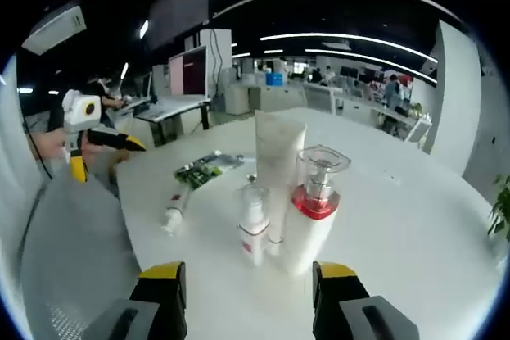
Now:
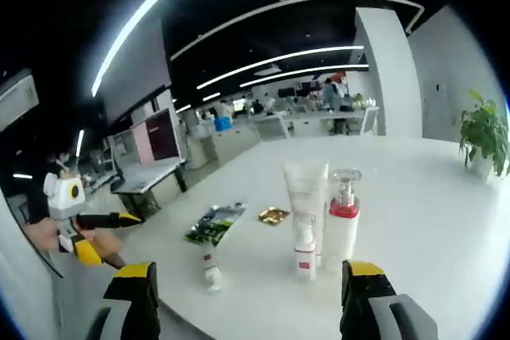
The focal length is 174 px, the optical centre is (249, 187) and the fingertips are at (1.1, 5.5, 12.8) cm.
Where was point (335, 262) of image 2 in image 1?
[289, 261]
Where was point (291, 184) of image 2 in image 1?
[258, 144]
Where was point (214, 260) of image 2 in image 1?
[180, 203]
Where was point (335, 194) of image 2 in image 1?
[303, 178]
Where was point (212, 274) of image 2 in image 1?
[171, 215]
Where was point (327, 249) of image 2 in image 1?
[284, 241]
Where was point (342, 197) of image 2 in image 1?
[312, 185]
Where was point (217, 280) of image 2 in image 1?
[171, 222]
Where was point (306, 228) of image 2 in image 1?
[253, 204]
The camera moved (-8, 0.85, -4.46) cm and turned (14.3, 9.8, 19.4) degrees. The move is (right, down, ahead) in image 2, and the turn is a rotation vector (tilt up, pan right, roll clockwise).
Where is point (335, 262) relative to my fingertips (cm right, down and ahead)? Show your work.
Match in image 1: (289, 261)
Lens distortion: too large to triangulate
Estimated depth ≈ 22.5 cm
Right of the camera ≈ 13.2 cm
Down from the camera ≈ 11.5 cm
Offset = (right, down, depth) - fingertips = (13.2, 11.5, 22.5) - (1.1, 5.5, 12.8) = (12.1, 6.0, 9.7) cm
Between the fingers? no
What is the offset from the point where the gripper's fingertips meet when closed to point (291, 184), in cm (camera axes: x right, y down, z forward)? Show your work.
Match in image 1: (258, 144)
Lens distortion: small
Without the rotation = (258, 144) rotated by (-14.3, -9.8, -19.4) degrees = (221, 192)
Parallax in x = 221 - 291 = -70 px
Pixels from centre = 221 - 249 = -28 px
Depth = (focal length × move right - pixels from centre × move ahead) / parallax = (174 × (-8) - (-28) × (-4.46)) / (-70) = (-1392 - 124.88) / (-70) = -1516.88 / (-70) = 21.7 cm
Right of the camera ≈ 5.4 cm
Down from the camera ≈ -0.4 cm
Offset = (right, down, depth) - fingertips = (5.4, -0.4, 21.7) - (1.1, 5.5, 12.8) = (4.3, -5.9, 8.9) cm
Between the fingers? no
